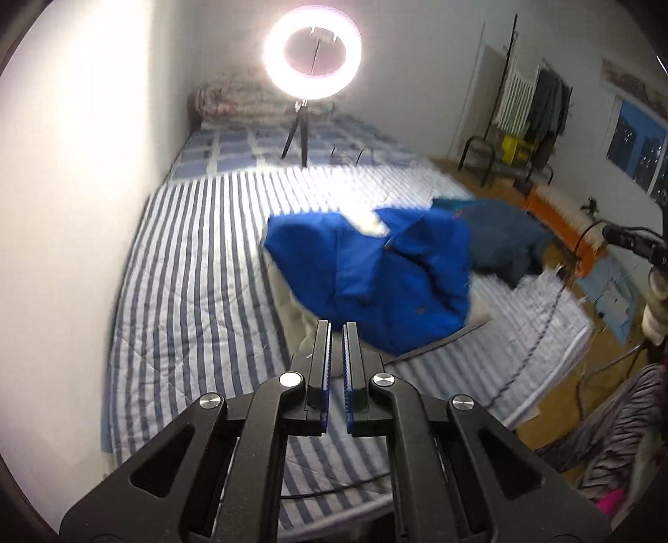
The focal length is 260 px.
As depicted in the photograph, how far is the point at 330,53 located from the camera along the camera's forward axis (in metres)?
0.512

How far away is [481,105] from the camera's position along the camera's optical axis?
1810mm

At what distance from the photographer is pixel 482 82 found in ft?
5.330

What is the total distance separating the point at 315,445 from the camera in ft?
0.686

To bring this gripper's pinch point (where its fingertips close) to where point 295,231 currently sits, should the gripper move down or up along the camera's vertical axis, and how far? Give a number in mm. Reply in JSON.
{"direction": "up", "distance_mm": 75}

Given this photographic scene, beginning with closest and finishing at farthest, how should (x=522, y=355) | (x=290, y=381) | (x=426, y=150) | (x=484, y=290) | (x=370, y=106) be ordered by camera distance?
(x=290, y=381), (x=522, y=355), (x=484, y=290), (x=370, y=106), (x=426, y=150)

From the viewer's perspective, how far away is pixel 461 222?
0.383 metres

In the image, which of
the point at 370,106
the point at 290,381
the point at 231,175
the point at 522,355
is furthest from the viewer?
the point at 370,106

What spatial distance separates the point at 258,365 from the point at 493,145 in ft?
7.219

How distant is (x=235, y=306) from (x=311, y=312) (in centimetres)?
11.2

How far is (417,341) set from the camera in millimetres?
278

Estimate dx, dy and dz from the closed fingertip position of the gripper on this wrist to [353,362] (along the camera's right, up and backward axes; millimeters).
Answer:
(7, -1, 43)

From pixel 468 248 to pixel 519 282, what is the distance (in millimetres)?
206

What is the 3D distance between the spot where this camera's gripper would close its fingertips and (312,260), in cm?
17.8

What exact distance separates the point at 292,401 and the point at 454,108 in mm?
2471

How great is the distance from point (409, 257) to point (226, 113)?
3.435 feet

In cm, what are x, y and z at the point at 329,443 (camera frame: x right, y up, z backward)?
(-0.6, -18.2, -21.2)

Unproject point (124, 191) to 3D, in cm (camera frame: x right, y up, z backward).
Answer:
(-39.7, 13.6, -34.8)

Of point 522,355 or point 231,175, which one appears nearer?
point 522,355

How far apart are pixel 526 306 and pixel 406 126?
187.0 cm

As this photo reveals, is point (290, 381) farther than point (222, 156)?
No

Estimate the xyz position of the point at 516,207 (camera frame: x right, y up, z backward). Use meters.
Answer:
(0.507, 0.155, -0.572)

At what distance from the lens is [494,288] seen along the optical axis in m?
0.419

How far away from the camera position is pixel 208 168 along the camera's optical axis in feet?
2.137

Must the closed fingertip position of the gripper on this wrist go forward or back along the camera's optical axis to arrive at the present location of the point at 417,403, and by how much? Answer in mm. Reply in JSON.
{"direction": "back", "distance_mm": 67}

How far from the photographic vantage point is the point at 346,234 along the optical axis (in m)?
0.335

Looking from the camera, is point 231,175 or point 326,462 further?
point 231,175
